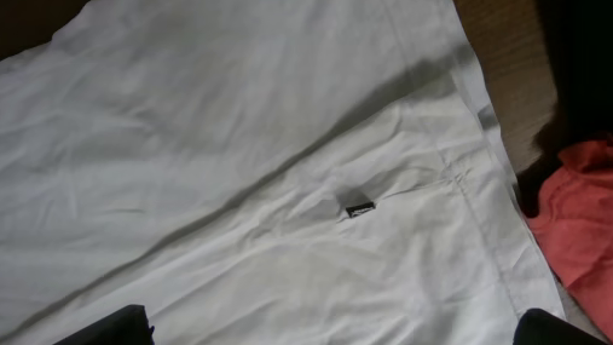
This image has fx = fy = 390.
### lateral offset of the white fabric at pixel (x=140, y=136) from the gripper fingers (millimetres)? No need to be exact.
That's 117 millimetres to the left.

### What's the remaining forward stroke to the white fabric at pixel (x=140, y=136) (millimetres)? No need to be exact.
Approx. 155 millimetres.

